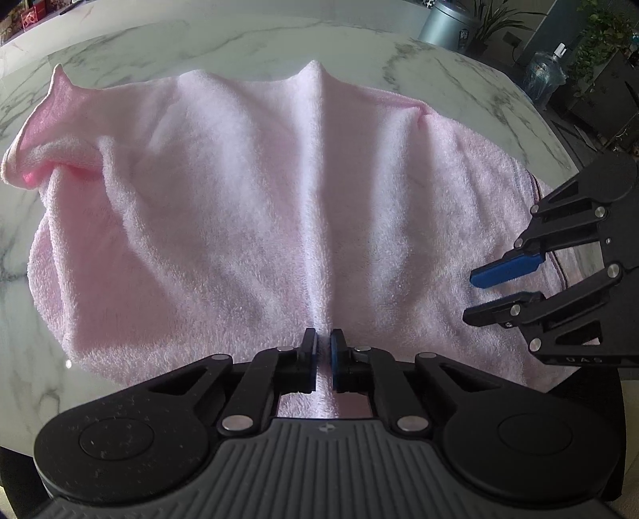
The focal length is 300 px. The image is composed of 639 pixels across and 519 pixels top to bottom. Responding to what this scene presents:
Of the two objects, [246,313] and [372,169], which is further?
[372,169]

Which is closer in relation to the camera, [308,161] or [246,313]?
[246,313]

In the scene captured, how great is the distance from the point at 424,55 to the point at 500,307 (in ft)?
1.516

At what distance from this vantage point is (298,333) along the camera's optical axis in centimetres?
17.1

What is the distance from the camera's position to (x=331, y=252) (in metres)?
0.194

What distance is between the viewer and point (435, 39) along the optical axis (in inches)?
40.24

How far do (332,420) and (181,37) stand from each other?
466 millimetres

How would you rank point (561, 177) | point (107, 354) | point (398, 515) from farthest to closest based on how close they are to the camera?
point (561, 177) → point (107, 354) → point (398, 515)

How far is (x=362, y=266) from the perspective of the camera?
0.652 ft

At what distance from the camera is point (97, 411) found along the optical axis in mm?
51

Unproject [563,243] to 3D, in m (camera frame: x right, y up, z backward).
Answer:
(0.139, 0.013, -0.131)

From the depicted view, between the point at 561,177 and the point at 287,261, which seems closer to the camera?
the point at 287,261

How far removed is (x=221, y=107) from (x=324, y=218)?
0.147 m

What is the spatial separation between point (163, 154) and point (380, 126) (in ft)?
0.655

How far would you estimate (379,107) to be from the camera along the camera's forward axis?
0.904 ft

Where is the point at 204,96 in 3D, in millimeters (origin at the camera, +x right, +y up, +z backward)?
(-116, 164, -237)

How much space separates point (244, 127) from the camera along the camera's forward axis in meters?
0.221

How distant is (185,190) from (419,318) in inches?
7.42

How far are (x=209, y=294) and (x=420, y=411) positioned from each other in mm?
140

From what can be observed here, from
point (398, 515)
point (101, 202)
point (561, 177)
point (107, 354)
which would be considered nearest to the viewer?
point (398, 515)

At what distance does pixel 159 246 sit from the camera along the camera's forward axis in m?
0.171

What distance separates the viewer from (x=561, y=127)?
154.0 centimetres

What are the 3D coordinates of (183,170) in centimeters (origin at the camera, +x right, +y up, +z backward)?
(-10.8, 7.3, -20.0)
